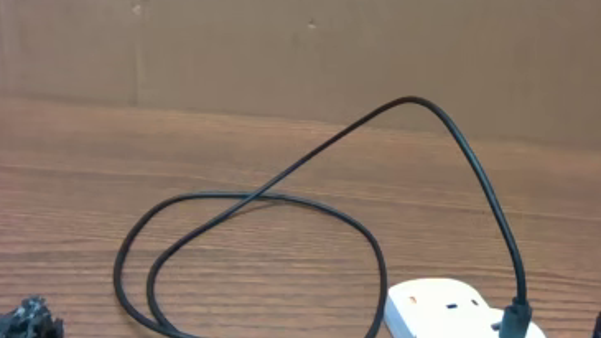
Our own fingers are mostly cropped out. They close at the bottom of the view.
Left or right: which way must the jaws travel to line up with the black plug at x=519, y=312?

To center on the black plug at x=519, y=312, the arm must translate right.

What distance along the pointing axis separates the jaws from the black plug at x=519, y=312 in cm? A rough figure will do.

Along the tool axis, the black plug at x=519, y=312 sits beyond the tool tip by 14 cm.

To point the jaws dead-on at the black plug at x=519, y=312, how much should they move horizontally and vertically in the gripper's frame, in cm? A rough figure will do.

The sideways and vertical offset from the gripper's axis to the black plug at x=519, y=312 is 9 cm right and 12 cm down.

